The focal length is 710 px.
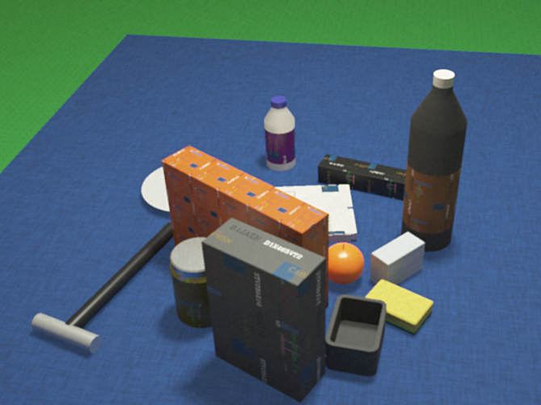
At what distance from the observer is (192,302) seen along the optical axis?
1045 millimetres

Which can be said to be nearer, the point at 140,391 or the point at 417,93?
the point at 140,391

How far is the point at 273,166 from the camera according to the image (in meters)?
1.428

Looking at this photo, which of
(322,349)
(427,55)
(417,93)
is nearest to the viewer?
(322,349)

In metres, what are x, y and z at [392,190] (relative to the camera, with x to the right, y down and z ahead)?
(0.229, -0.023, 1.324)

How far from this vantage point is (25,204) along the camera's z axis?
4.490 feet

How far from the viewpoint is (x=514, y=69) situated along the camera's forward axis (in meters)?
1.761

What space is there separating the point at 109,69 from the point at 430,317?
1135 millimetres

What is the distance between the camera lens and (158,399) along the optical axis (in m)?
0.978

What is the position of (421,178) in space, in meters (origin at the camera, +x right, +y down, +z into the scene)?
(0.241, -0.038, 1.127)

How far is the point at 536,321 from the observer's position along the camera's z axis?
106.3 cm

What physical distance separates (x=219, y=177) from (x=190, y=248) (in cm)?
11.9

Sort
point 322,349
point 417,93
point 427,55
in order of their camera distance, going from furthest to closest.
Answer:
point 427,55 → point 417,93 → point 322,349

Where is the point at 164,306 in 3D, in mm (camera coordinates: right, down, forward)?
(-167, 164, 1126)

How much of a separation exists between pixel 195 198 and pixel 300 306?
12.80 inches

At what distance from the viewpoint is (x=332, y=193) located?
52.22 inches

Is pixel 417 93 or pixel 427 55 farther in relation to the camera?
pixel 427 55

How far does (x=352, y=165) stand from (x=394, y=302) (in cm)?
36.3

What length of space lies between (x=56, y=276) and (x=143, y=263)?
14.6 centimetres

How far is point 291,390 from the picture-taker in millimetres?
957

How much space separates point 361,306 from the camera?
1053 mm

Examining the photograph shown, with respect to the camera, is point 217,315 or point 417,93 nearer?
point 217,315

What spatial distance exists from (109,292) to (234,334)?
0.258 metres
